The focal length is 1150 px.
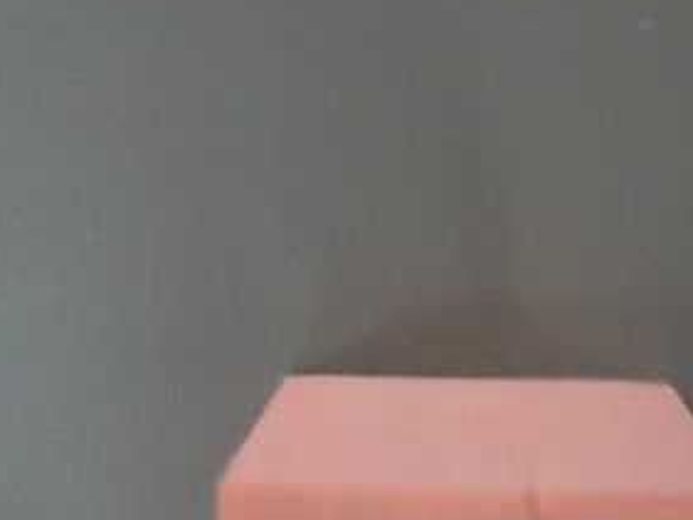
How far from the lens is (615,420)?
6.36 inches

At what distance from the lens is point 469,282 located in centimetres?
18.5

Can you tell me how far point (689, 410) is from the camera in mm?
184

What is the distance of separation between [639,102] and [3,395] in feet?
0.379

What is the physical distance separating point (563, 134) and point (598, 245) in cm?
1.9

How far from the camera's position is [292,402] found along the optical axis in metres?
0.173

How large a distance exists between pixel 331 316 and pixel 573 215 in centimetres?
4.2

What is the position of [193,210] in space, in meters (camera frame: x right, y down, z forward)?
(-0.025, -0.008, 0.188)

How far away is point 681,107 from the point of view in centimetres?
17.8

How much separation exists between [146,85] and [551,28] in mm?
65

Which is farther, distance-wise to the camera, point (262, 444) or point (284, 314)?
point (284, 314)

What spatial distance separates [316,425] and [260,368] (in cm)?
3.3

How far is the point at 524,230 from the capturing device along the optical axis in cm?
18.3

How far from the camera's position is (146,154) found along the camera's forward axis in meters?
0.188

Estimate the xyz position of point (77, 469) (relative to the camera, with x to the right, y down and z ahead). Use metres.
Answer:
(-0.045, 0.035, 0.196)

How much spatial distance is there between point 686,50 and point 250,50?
69mm

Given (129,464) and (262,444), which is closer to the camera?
(262,444)

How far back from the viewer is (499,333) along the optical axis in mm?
185

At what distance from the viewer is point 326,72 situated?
183 millimetres

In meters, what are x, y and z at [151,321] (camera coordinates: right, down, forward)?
(-0.032, 0.010, 0.191)

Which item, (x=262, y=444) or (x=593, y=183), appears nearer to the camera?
(x=262, y=444)
